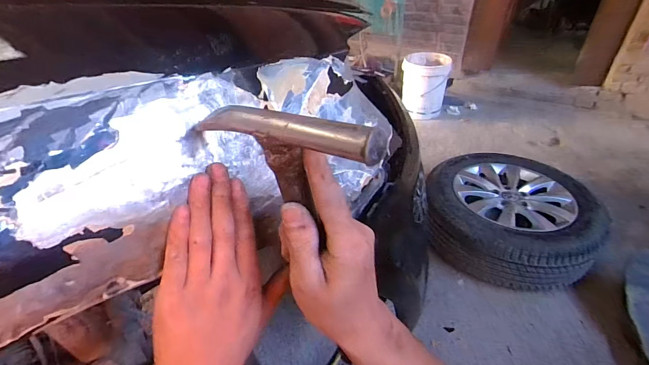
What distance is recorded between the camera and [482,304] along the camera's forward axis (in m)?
1.187

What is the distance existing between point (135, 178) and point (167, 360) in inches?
5.22

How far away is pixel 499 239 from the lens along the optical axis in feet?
3.772

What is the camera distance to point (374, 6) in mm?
2200

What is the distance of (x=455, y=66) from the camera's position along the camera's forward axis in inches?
97.79

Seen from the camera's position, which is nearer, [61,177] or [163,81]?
[61,177]

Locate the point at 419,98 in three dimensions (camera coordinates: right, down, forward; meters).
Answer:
(0.634, -0.562, 2.285)

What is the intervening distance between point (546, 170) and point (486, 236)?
485mm

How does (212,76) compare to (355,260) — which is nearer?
(355,260)

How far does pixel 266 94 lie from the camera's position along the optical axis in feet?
1.028

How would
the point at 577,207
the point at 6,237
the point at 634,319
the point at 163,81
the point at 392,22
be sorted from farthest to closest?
the point at 392,22
the point at 577,207
the point at 634,319
the point at 163,81
the point at 6,237

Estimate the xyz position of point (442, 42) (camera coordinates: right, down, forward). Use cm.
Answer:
(84.4, -100.9, 245.2)

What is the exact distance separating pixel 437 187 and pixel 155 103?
1.285 meters

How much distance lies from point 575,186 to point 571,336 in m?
0.581

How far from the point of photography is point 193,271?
253 millimetres

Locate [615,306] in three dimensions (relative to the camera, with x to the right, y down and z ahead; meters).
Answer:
(0.839, 0.357, 0.985)

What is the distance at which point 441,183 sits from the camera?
1403 millimetres

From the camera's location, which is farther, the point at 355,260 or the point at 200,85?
the point at 200,85

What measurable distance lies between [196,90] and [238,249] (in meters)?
0.130

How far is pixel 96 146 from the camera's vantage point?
0.732ft

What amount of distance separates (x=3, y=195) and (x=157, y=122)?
97mm

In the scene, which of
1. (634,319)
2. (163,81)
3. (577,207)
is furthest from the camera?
(577,207)

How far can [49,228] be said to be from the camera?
0.205 metres
